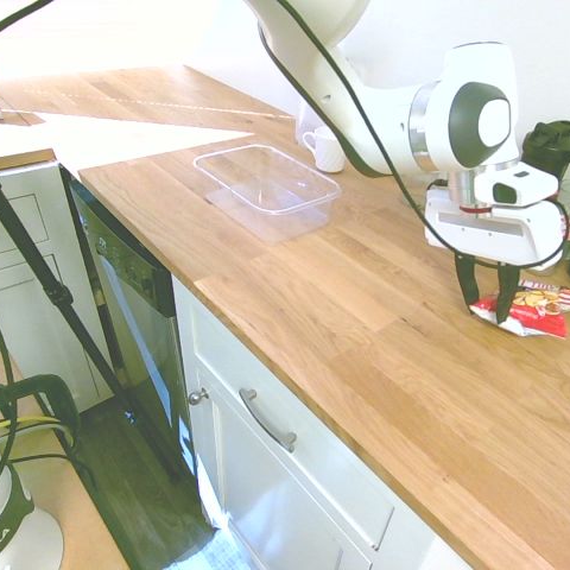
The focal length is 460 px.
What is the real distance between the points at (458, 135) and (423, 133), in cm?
3.6
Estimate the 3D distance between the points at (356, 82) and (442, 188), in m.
0.217
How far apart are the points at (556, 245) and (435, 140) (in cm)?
19.6
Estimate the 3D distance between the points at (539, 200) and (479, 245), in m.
0.105
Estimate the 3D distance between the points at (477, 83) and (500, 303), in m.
0.287
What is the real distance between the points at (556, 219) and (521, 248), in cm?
4.9
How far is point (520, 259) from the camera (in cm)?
55.3
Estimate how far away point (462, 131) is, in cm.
44.6
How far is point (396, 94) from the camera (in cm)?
49.7
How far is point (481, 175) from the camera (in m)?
0.540
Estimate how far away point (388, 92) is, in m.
0.510
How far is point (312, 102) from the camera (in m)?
0.474
